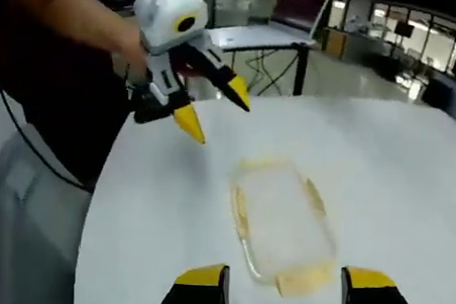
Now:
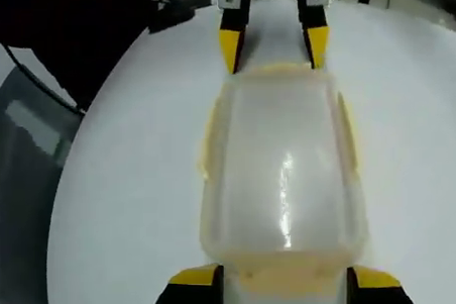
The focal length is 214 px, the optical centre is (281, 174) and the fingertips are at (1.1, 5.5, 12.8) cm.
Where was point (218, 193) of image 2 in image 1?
[249, 245]
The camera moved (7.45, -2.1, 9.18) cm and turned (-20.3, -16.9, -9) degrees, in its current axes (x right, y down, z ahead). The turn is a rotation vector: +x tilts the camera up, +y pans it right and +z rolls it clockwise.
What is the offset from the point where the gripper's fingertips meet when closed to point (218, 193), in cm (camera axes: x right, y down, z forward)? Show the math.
In image 1: (249, 245)
Lens distortion: small
With the camera's turn undone = (249, 245) rotated by (20.3, 16.9, 9) degrees = (309, 166)
Shift in x = 309 - 218 = 91 px
Pixels from centre = 309 - 281 = 28 px
Depth = (focal length * move right - pixels from centre * move ahead) / shift = (214 * 7.45 - 28 * 9.18) / 91 = (1594.3 - 257.04) / 91 = 1337.26 / 91 = 14.7 cm
Right of the camera = (x - centre x) * depth / focal length = (218 - 281) * 14.7 / 214 = -4.3 cm
Down from the camera = (y - centre y) * depth / focal length = (193 - 174) * 14.7 / 214 = 1.3 cm
From the fingertips = (right, down, depth) - fingertips = (-4.3, 1.3, 14.7) - (1.1, 5.5, 12.8) = (-5.4, -4.2, 1.9) cm
Would the fingertips close on that exact spot? no
